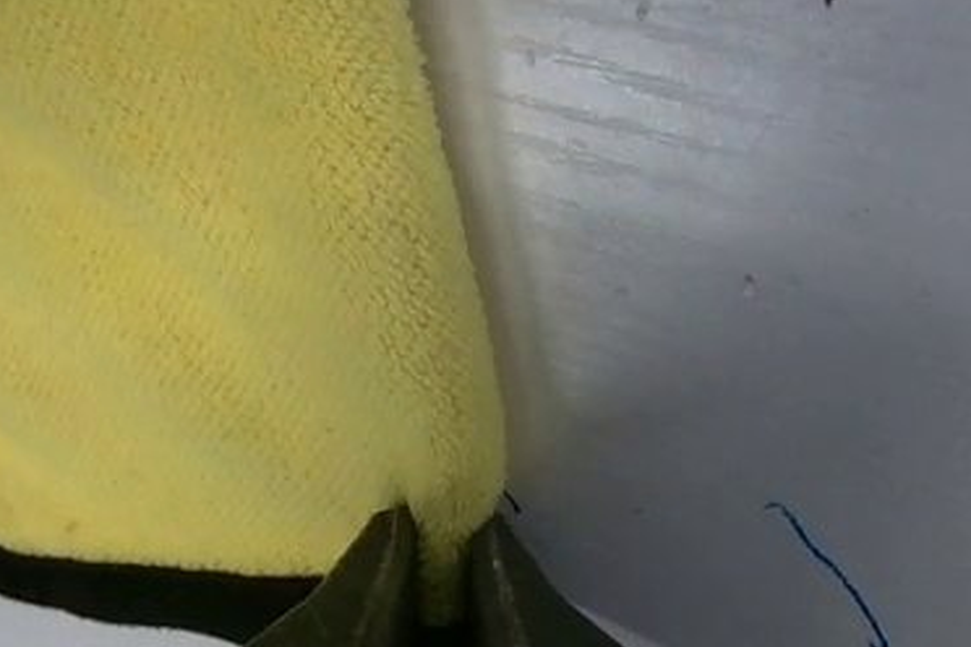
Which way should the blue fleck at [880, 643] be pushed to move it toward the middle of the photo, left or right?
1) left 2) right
1
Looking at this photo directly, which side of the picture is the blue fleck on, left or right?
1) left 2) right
2
